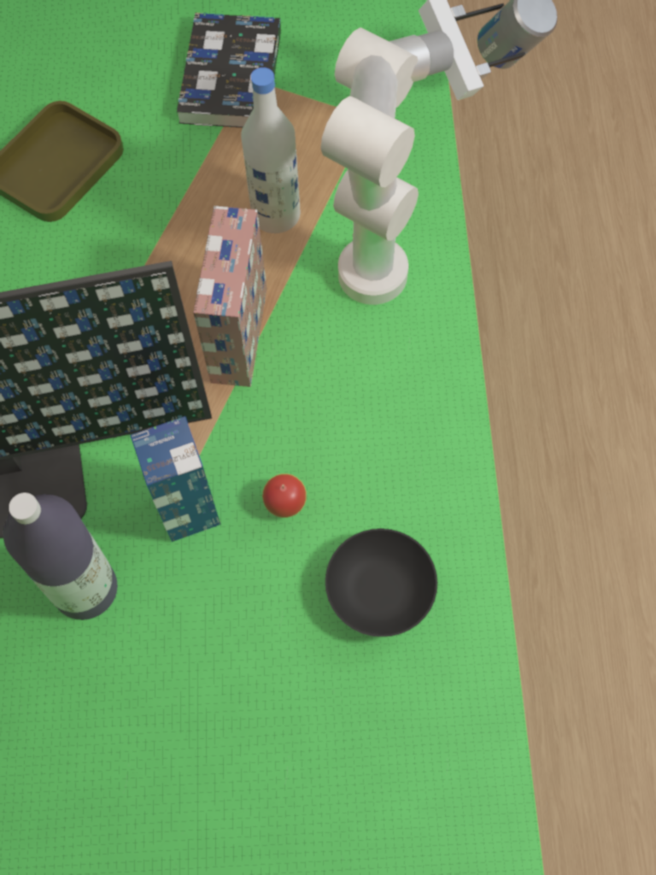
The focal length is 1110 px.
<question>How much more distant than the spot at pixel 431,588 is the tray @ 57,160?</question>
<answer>1.1ft.</answer>
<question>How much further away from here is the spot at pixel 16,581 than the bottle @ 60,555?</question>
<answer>0.8ft.</answer>
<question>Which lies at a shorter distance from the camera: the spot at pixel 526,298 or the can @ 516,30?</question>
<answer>The can @ 516,30.</answer>
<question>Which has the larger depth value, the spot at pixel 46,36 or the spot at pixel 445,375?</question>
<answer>The spot at pixel 46,36.</answer>
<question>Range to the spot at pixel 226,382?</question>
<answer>5.2ft.</answer>
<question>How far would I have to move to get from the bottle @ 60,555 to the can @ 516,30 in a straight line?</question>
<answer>3.2ft.</answer>
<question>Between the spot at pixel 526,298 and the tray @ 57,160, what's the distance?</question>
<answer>4.0ft.</answer>
